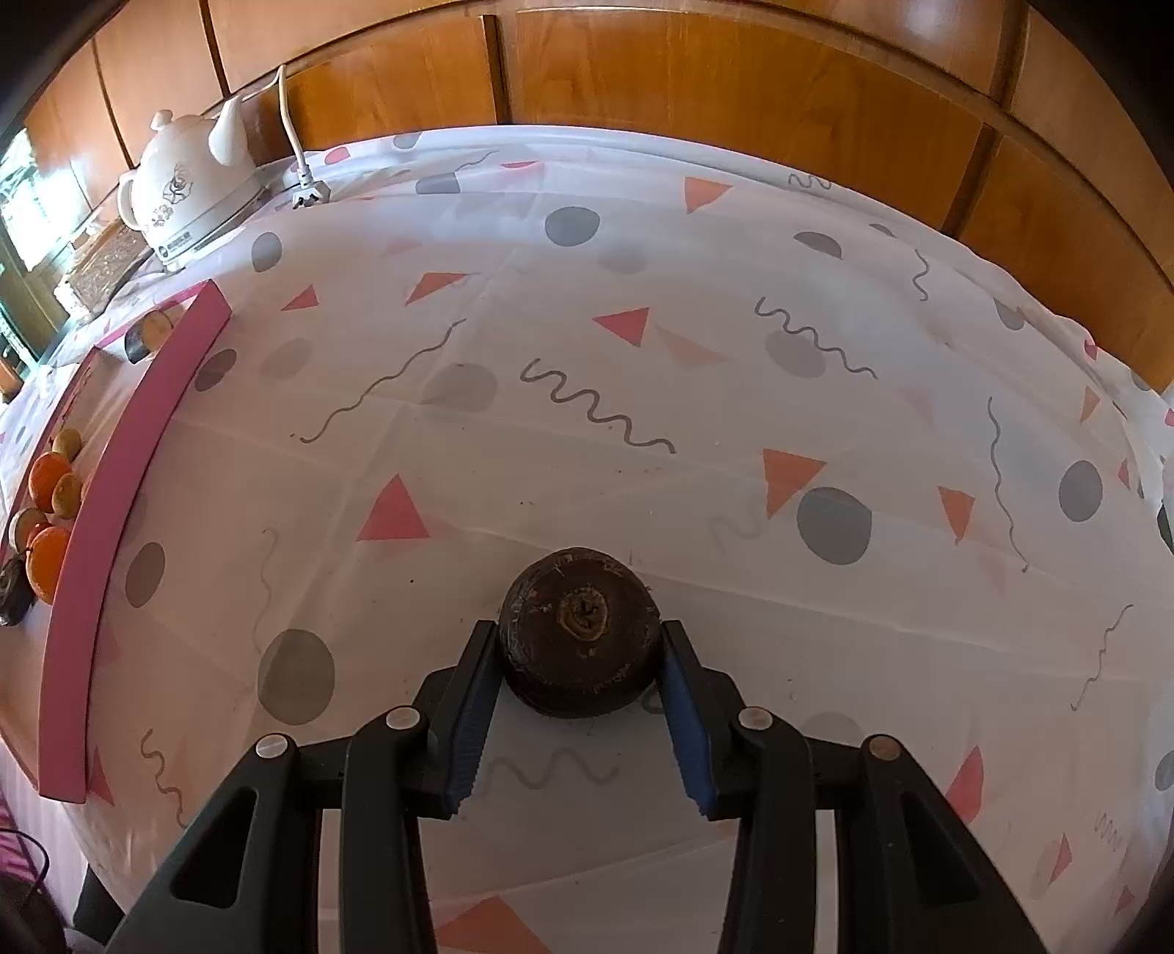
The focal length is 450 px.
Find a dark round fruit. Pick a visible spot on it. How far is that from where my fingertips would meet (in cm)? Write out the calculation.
Where the fingertips would meet: at (580, 636), depth ~ 12.9 cm
Dark round fruit: at (580, 621), depth ~ 10.6 cm
Ahead = object depth - fingertip depth = 10.6 - 12.9 = -2.3 cm
Right of the fingertips ~ 0.0 cm
Down from the fingertips ~ -1.0 cm
Total distance = sqrt(ahead**2 + right**2 + down**2) = sqrt((-2.3)**2 + 0.0**2 + (-1.0)**2) = 2.5 cm
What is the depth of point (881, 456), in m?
0.153
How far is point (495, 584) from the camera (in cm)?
13.2
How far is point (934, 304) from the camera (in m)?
0.177
